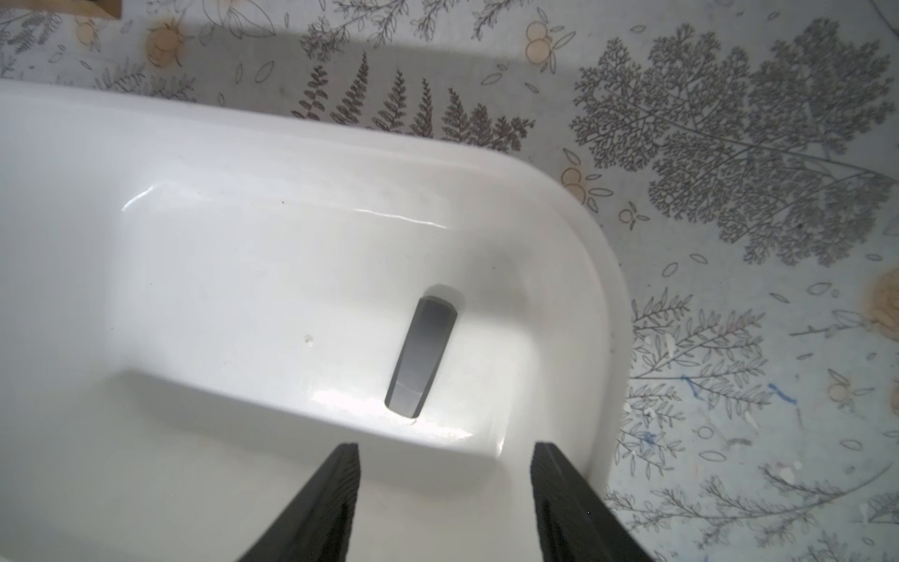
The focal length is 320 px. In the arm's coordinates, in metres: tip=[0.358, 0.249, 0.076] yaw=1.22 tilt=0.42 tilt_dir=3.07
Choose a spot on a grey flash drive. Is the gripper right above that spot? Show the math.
Grey flash drive: pixel (420, 357)
Going straight down, the gripper lands at: (461, 385)
Gap right in the picture ≈ -0.019 m
Gap up in the picture ≈ 0.013 m
Picture right, in the arm's axes = (cos(yaw), sin(yaw)) = (cos(1.22), sin(1.22)) = (0.344, 0.939)
Picture up, in the arm's axes = (-sin(yaw), cos(yaw)) = (-0.939, 0.344)
Move = gap right * picture right + gap up * picture up = -0.019 * (0.344, 0.939) + 0.013 * (-0.939, 0.344) = (-0.019, -0.013) m
Target = tip + move = (0.358, 0.249) + (-0.019, -0.013) = (0.339, 0.236) m
Distance to move = sqrt((-0.019)^2 + (-0.013)^2) = 0.023 m
Lined up (within 0.02 m)? 0.023 >= 0.02, so no
